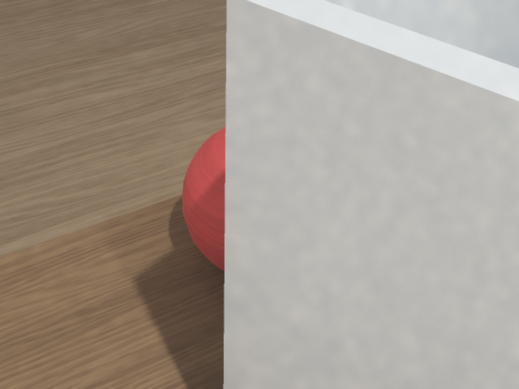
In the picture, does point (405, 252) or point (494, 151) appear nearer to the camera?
point (494, 151)

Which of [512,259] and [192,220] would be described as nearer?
[512,259]

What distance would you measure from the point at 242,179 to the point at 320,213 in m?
0.023

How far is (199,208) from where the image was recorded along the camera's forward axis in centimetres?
30.3

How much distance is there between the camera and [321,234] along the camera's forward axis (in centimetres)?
17.6

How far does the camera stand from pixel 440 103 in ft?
0.453

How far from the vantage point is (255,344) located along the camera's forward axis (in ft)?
0.711

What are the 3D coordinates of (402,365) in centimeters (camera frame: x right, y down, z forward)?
(3.4, 4.0, 18.0)

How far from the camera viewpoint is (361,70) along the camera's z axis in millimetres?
146

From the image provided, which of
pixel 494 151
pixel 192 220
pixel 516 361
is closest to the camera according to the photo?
pixel 494 151

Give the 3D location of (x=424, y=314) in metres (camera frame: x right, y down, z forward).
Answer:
(0.036, 0.026, 0.167)

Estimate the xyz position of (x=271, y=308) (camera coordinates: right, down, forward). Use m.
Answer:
(0.003, 0.030, 0.203)

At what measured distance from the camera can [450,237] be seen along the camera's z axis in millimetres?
152

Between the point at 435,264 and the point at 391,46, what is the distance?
47 mm

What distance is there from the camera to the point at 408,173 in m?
0.151

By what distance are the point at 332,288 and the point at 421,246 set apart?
0.032 meters

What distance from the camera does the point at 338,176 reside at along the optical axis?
6.43 inches

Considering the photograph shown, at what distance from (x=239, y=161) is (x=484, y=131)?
0.213 ft

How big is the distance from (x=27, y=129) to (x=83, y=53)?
1.439ft

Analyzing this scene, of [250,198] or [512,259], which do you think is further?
[250,198]

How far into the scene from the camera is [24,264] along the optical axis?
0.337 m

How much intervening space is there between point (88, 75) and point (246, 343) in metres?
2.155

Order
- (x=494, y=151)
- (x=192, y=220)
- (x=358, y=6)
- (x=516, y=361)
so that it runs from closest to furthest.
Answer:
(x=494, y=151)
(x=516, y=361)
(x=358, y=6)
(x=192, y=220)
